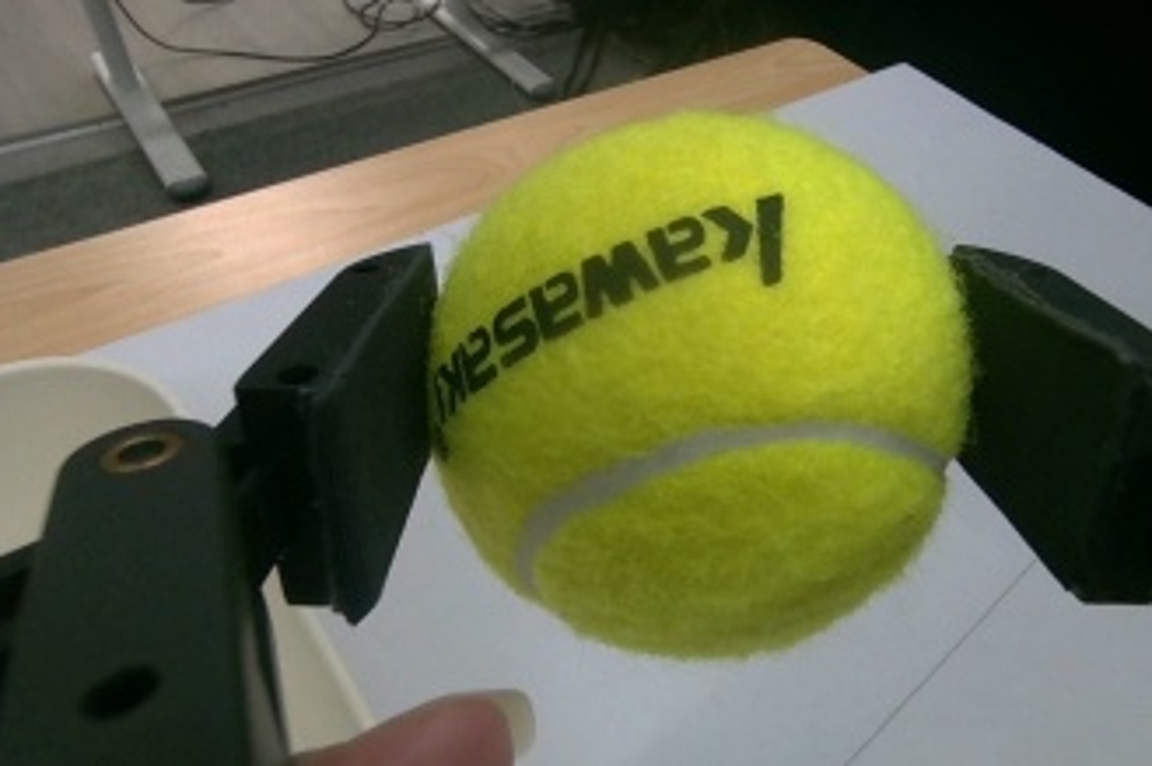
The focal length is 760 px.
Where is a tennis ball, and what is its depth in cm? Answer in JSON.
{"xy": [698, 344], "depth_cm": 7.7}
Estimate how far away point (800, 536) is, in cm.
8.0
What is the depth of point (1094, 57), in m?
0.851
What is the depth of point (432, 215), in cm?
43.4
